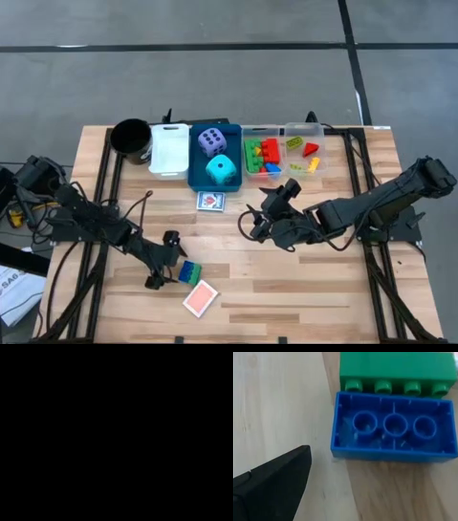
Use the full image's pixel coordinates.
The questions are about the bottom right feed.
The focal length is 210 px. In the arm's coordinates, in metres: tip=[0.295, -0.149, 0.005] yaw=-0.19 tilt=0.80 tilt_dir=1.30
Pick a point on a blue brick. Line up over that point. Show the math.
Blue brick: pixel (395, 429)
Where the gripper would land: (390, 454)
Gap right in the image ~ 0.003 m
Gap up in the image ~ 0.012 m
Image right, in the arm's axes = (cos(yaw), sin(yaw)) = (cos(-0.19), sin(-0.19)) = (0.982, -0.189)
Image up, in the arm's axes = (-sin(yaw), cos(yaw)) = (0.189, 0.982)
Move = gap right * image right + gap up * image up = 0.003 * (0.982, -0.189) + 0.012 * (0.189, 0.982) = (0.005, 0.011) m
New position = tip + move = (0.295, -0.149) + (0.005, 0.011) = (0.300, -0.138) m
Length of the move = sqrt(0.005**2 + 0.011**2) = 0.012 m
Already lined up (within 0.02 m)? 0.012 < 0.02, so yes
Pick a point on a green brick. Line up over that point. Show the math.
Green brick: pixel (397, 367)
Where the gripper would land: (390, 454)
Gap right in the image ~ 0.002 m
Gap up in the image ~ 0.042 m
Image right, in the arm's axes = (cos(yaw), sin(yaw)) = (cos(-0.19), sin(-0.19)) = (0.982, -0.189)
Image up, in the arm's axes = (-sin(yaw), cos(yaw)) = (0.189, 0.982)
Move = gap right * image right + gap up * image up = 0.002 * (0.982, -0.189) + 0.042 * (0.189, 0.982) = (0.010, 0.041) m
New position = tip + move = (0.295, -0.149) + (0.010, 0.041) = (0.305, -0.108) m
Length of the move = sqrt(0.010**2 + 0.041**2) = 0.042 m
Already lined up (within 0.02 m)? 0.042 >= 0.02, so no
